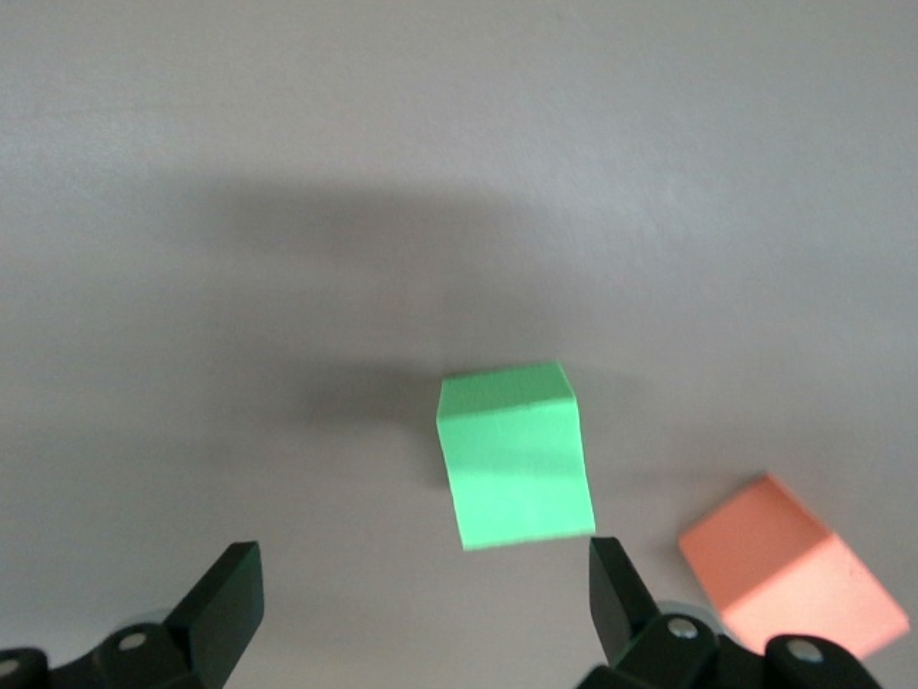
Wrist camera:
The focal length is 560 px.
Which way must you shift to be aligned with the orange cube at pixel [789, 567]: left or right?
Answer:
Right
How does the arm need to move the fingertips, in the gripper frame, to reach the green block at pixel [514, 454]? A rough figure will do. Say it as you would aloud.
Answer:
Right: three centimetres / up: zero centimetres / forward: eight centimetres
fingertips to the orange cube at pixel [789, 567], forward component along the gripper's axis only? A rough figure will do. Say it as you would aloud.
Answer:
Seven centimetres
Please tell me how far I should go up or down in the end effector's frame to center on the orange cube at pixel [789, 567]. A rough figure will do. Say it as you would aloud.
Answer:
Down: five centimetres
